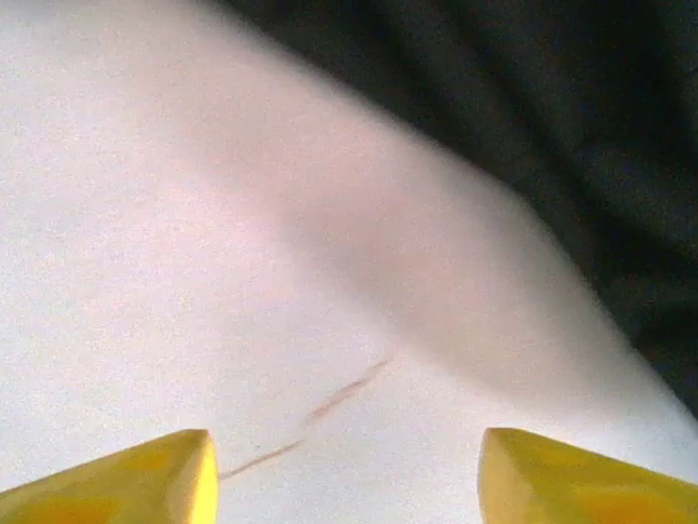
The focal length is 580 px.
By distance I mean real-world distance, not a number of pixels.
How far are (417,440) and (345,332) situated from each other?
0.033 metres

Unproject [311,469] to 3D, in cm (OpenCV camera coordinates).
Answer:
(-1.0, 5.2, 14.8)

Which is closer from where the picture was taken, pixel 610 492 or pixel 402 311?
pixel 610 492

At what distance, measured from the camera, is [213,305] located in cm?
14.5

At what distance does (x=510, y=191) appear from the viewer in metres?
0.145

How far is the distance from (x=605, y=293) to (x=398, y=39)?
0.266 feet

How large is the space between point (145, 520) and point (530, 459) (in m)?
0.049

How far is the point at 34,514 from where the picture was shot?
0.228ft

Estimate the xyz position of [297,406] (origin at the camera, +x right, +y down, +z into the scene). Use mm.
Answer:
(-13, 36, 147)

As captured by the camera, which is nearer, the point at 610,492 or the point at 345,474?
the point at 610,492

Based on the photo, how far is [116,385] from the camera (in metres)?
0.146

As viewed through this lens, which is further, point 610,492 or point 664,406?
point 664,406

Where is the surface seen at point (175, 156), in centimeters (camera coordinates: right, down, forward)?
(-4.3, -2.6, 14.3)

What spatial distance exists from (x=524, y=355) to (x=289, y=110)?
0.279ft

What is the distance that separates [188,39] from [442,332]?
97mm

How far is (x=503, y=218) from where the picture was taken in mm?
145

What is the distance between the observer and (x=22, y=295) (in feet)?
0.474

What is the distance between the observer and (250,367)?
0.146 meters

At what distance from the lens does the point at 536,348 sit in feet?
0.482

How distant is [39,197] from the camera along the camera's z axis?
143 mm
